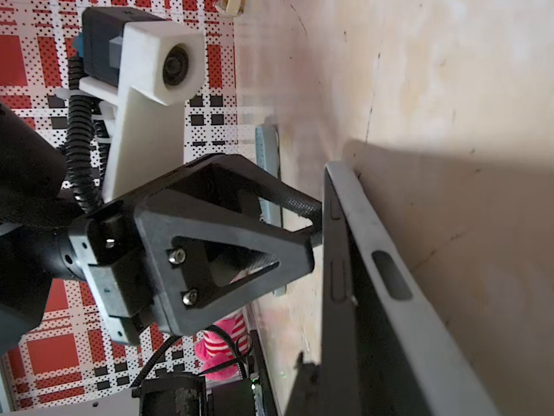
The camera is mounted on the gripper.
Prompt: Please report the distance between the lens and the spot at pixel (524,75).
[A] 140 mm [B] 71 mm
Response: B

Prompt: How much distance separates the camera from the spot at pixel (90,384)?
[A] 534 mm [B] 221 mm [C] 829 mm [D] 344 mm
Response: C

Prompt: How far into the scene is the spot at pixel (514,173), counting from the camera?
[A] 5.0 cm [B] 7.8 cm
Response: B

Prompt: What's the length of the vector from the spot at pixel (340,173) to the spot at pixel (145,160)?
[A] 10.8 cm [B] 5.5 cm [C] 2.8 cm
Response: A

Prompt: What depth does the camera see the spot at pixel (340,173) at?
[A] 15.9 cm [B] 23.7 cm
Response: A

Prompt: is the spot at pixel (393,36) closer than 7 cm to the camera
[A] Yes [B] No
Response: B

